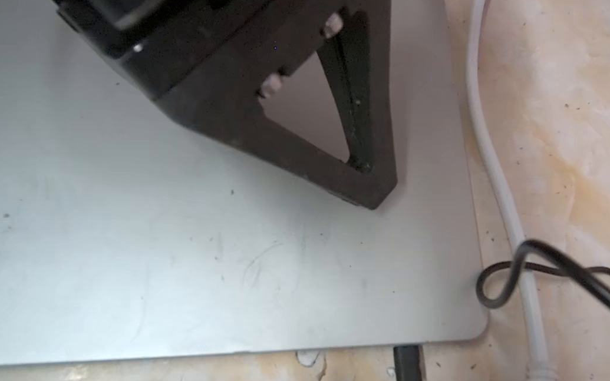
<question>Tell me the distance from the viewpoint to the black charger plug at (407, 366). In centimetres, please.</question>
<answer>13.9</answer>
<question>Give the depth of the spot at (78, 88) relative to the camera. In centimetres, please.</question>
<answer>17.4</answer>
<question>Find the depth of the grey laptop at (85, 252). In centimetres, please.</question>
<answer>14.9</answer>
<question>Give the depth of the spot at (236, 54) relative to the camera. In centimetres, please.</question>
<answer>9.0</answer>
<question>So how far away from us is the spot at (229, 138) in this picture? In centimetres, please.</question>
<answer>9.7</answer>
